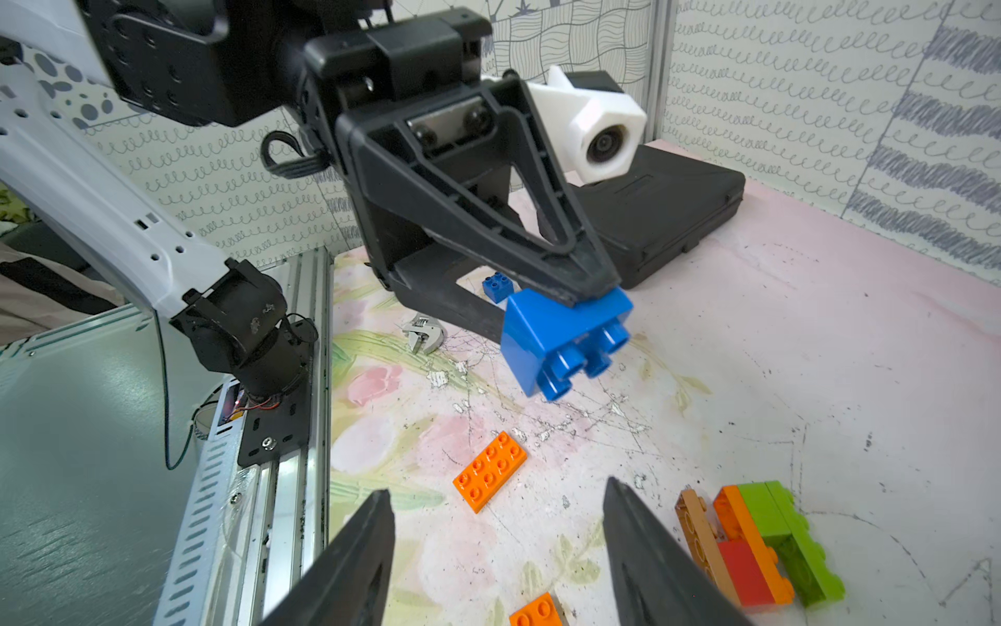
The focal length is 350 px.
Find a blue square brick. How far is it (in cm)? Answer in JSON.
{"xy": [565, 341], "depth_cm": 9.9}
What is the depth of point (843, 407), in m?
0.31
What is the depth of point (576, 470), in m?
0.31
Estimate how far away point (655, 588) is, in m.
0.07
